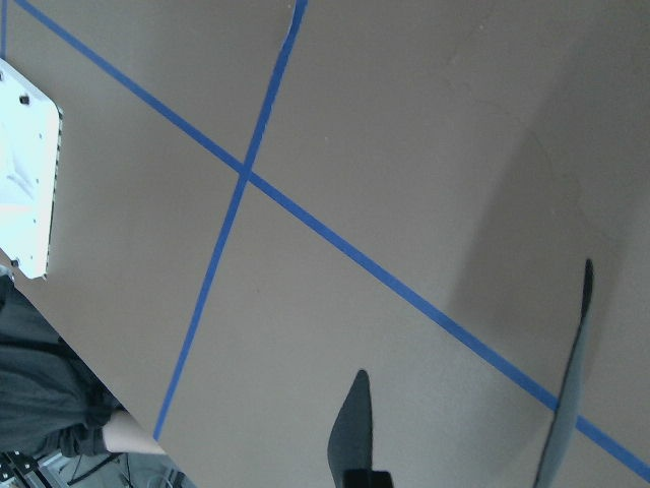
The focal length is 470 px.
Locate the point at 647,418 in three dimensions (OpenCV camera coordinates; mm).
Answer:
(200, 109, 289)

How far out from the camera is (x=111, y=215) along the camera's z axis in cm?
53.6

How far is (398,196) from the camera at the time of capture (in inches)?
13.39

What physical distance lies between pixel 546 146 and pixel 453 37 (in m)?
0.089

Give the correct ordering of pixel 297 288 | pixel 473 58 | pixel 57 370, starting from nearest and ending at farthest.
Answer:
1. pixel 473 58
2. pixel 297 288
3. pixel 57 370

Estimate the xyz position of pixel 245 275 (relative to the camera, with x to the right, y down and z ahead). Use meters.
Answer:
(-0.076, 0.031, 0.445)

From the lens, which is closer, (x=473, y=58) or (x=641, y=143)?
(x=641, y=143)

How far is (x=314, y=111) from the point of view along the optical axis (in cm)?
35.9

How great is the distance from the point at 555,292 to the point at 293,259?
207mm

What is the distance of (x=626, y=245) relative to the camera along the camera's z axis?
0.894 ft

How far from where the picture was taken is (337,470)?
166mm

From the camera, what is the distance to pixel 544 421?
1.067 ft

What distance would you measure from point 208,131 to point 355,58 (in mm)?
159

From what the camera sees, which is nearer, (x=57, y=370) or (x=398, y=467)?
(x=398, y=467)

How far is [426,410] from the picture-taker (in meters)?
0.376

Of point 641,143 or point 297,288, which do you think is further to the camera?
point 297,288

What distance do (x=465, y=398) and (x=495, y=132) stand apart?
0.196m

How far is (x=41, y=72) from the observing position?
53.8 cm

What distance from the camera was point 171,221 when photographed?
1.583ft

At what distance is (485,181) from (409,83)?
8.3 centimetres

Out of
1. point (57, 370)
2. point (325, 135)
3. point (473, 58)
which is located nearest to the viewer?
point (473, 58)

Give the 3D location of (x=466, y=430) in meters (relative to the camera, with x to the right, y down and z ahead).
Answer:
(0.109, 0.145, 0.361)
